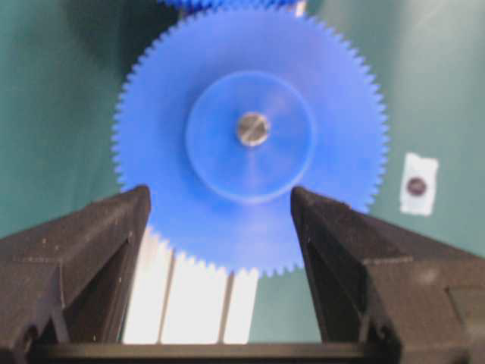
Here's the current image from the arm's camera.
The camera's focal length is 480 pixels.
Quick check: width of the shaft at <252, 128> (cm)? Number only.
1.3
